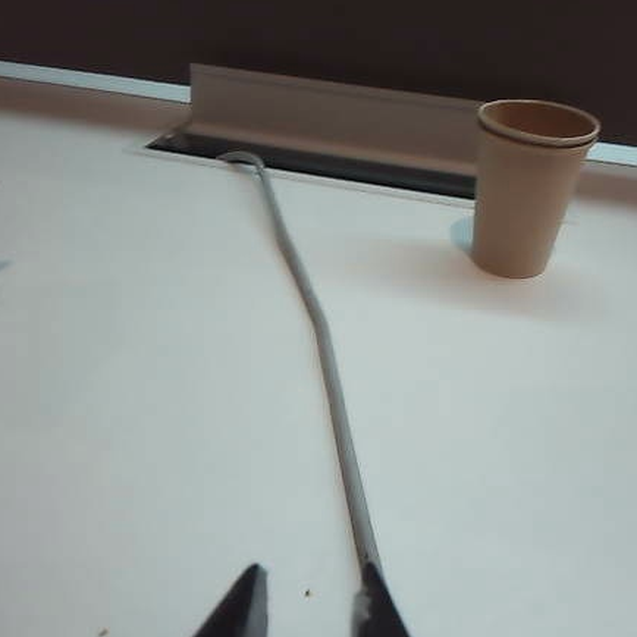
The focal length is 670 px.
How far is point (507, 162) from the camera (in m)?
0.403
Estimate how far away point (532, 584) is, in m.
0.252
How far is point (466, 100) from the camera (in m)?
0.608
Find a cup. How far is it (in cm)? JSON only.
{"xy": [536, 144], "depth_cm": 38.8}
